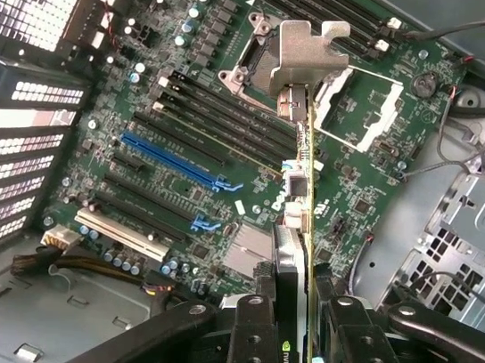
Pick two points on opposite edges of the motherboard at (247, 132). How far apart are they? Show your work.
Real span ≈ 28.0 cm
Opposite edges: (110, 56), (385, 209)
Apparent span = √((385 − 110)² + (209 − 56)²) = 315 px
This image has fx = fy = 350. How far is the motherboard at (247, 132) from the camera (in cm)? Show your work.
Distance = focal length × real span / apparent span = 350 × 28.0 / 315 = 31.1 cm
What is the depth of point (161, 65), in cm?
30.5
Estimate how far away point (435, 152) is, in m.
0.334
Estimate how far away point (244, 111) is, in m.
0.312
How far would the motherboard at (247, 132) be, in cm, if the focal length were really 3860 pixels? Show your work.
Distance = focal length × real span / apparent span = 3860 × 28.0 / 315 = 343.1 cm
